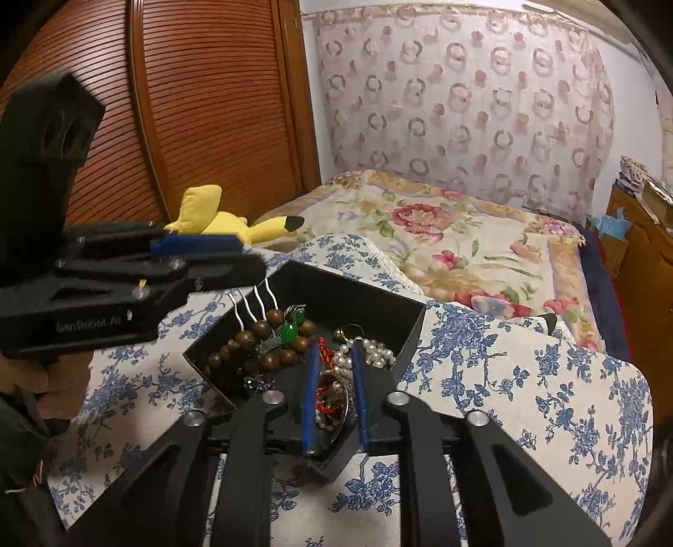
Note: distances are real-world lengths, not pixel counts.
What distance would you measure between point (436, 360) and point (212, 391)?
19.6 centimetres

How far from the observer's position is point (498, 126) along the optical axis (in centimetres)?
128.1

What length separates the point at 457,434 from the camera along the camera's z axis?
0.063 metres

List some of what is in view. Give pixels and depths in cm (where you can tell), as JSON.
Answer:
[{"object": "brown bead bracelet", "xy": [243, 337]}, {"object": "black box", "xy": [362, 301], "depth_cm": 20.2}, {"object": "yellow plush toy", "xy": [223, 219], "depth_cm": 64.9}, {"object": "blue floral cloth", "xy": [526, 379], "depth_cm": 16.5}]

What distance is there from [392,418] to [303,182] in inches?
55.64

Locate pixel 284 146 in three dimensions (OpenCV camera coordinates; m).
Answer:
(-0.245, -0.671, 1.128)

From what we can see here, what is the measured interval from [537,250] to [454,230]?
0.350 meters

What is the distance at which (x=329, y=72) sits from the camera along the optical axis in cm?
160.4

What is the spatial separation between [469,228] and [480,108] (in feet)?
3.779

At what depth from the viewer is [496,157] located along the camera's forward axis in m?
1.427

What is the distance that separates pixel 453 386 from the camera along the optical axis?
0.582 ft

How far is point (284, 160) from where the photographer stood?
1.158 m

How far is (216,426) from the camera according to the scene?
6.2 centimetres

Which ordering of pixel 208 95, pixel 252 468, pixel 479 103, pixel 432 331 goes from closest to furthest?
1. pixel 252 468
2. pixel 432 331
3. pixel 208 95
4. pixel 479 103

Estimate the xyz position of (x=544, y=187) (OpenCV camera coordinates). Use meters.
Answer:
(1.508, -0.693, 1.310)

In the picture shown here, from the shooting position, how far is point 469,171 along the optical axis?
160.7 cm

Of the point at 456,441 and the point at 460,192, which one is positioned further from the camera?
the point at 460,192

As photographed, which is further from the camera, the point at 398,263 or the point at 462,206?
the point at 462,206
